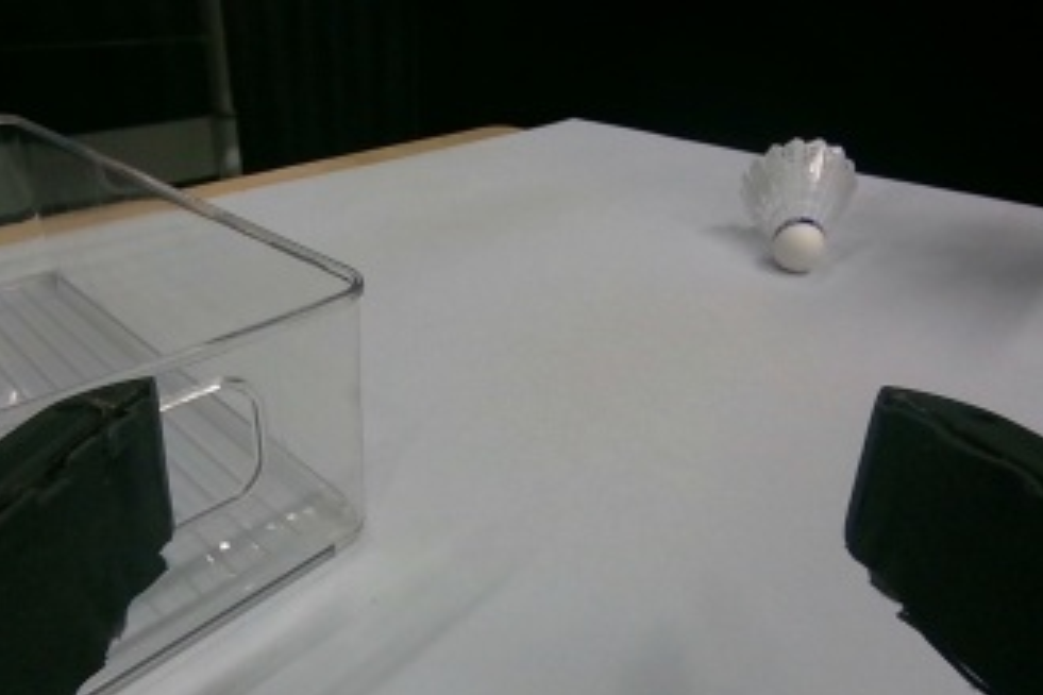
* **width across the white feathered shuttlecock:** 2.3 inches
* **distance from camera to the white feathered shuttlecock:** 15.4 inches
